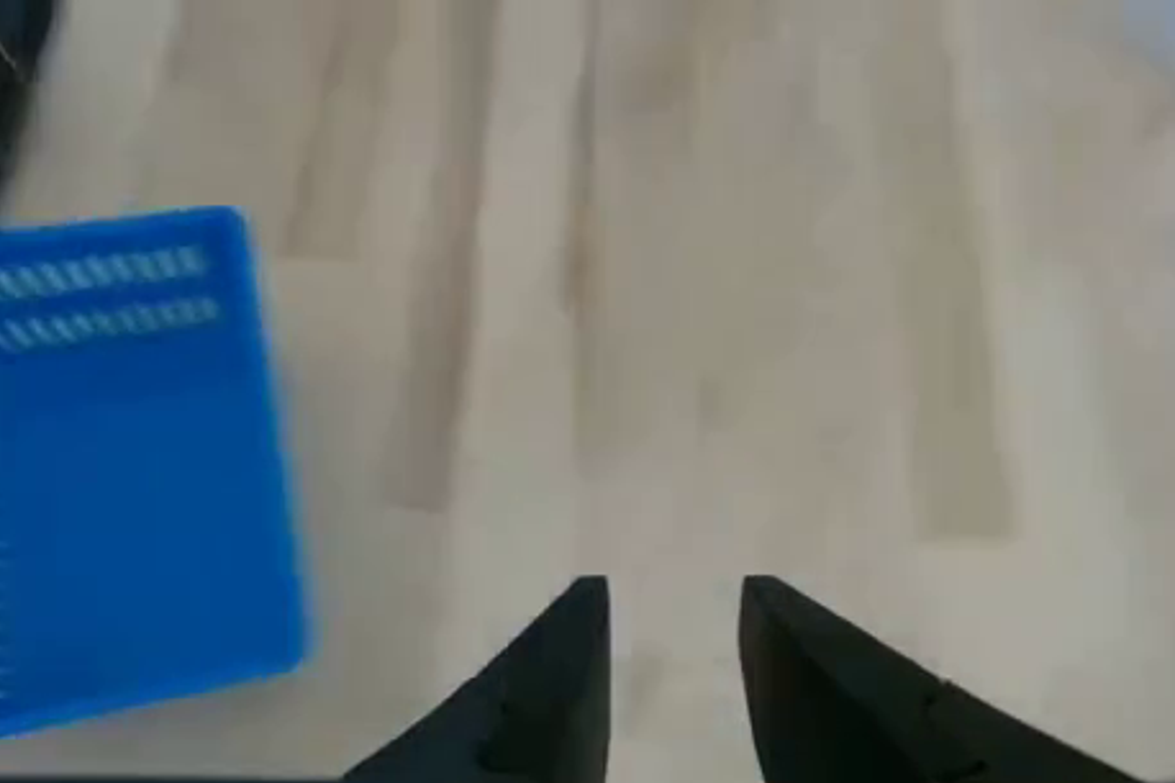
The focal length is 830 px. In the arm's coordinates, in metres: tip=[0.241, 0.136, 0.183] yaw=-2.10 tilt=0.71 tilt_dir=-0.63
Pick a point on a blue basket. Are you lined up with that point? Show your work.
Blue basket: at (67, 550)
Spot straight below the gripper: (576, 706)
Error right in the picture ≈ -0.176 m
Error up in the picture ≈ 0.049 m
Picture right, in the arm's axes = (cos(yaw), sin(yaw)) = (cos(-2.10), sin(-2.10)) = (-0.505, -0.863)
Picture up, in the arm's axes = (-sin(yaw), cos(yaw)) = (0.863, -0.505)
Move = error right × picture right + error up × picture up = -0.176 × (-0.505, -0.863) + 0.049 × (0.863, -0.505) = (0.131, 0.127) m
Goal = tip + move = (0.241, 0.136) + (0.131, 0.127) = (0.372, 0.263) m
Distance to move = √(0.131² + 0.127²) = 0.182 m
Lined up (within 0.02 m)? 0.182 ≥ 0.02, so no
